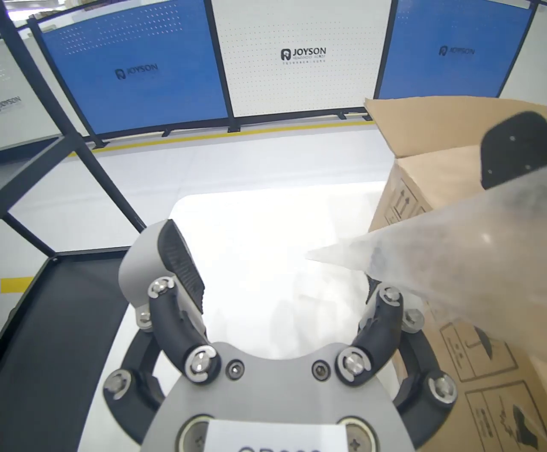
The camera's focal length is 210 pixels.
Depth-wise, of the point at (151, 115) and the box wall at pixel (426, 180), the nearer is the box wall at pixel (426, 180).
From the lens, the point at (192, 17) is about one hundred fifty centimetres away.
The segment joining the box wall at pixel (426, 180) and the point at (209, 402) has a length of nineteen centimetres.
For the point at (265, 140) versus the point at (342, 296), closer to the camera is the point at (342, 296).
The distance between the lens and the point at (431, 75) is one hundred eighty-eight centimetres.
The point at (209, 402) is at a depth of five centimetres.
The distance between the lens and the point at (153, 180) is one hundred fifty-nine centimetres.
